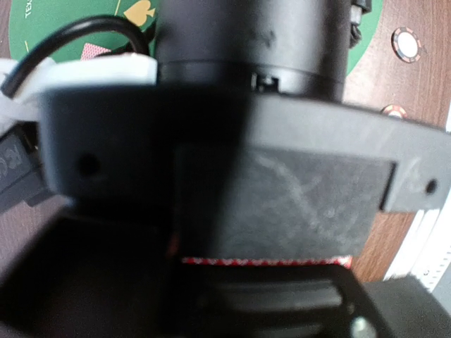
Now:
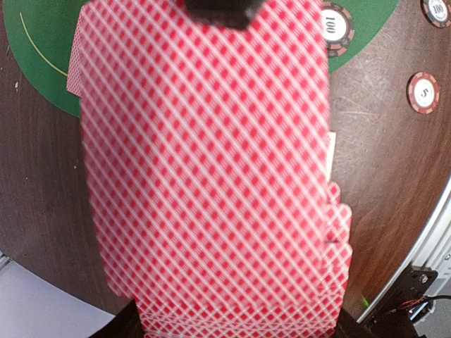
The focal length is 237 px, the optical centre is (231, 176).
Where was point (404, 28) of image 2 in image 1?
[376, 66]
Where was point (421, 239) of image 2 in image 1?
[398, 257]
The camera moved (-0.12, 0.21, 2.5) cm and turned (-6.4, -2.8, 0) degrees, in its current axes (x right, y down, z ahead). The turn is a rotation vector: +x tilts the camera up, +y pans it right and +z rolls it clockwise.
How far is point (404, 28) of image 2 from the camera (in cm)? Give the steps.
In image 1: (376, 66)
Lens distortion: too large to triangulate
Estimated depth ~ 14.4 cm
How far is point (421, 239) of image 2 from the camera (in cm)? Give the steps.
In image 1: (398, 257)
Lens distortion: too large to triangulate
Estimated depth ~ 21.9 cm
